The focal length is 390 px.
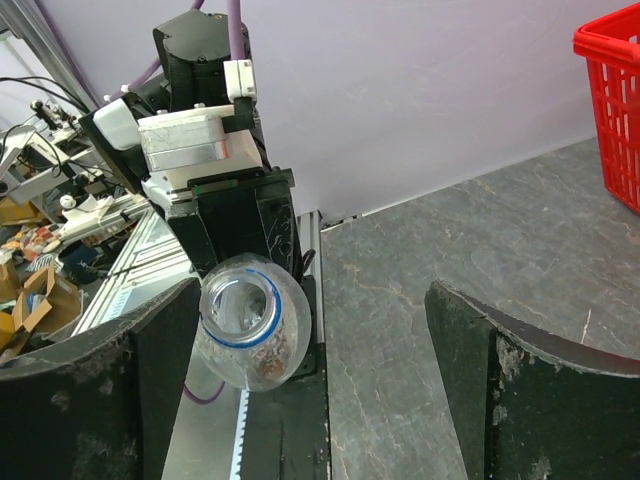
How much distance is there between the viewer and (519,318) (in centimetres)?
48.3

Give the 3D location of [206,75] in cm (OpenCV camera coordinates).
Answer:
(-7.3, -10.8, 25.4)

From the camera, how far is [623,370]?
6.5cm

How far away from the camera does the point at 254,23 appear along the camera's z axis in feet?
2.12

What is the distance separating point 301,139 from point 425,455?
0.57m

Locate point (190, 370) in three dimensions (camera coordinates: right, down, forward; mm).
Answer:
(-207, 209, 631)

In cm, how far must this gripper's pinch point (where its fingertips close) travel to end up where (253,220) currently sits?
12.8

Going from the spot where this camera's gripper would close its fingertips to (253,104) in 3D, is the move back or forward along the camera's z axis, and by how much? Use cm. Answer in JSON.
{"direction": "forward", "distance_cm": 6.2}

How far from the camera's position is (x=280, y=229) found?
25.6cm

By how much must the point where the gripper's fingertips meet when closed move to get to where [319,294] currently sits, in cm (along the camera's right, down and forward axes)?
(0.4, 7.1, 50.3)

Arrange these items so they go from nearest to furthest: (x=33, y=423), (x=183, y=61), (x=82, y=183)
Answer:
(x=33, y=423)
(x=183, y=61)
(x=82, y=183)

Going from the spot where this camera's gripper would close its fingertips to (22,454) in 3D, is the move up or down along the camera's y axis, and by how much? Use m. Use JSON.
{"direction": "down", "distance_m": 0.016}

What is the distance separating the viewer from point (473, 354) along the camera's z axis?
0.11m

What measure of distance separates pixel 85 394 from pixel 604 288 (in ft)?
1.82

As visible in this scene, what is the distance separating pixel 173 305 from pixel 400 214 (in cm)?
65.3

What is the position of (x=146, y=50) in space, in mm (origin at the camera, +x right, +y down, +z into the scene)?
(-291, -324, 658)

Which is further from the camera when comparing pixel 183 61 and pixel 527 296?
pixel 527 296

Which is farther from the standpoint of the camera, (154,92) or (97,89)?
(97,89)

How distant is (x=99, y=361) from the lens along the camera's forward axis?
0.263 feet

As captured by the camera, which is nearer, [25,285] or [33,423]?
[33,423]

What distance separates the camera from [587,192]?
0.60 metres

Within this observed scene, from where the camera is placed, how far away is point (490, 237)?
1.983 feet

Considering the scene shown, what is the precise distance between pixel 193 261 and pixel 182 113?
102 millimetres

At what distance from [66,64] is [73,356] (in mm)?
757

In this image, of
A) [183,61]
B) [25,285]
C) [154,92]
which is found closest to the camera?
[183,61]

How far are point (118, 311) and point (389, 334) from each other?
0.62 meters

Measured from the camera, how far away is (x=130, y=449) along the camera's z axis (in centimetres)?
9.3
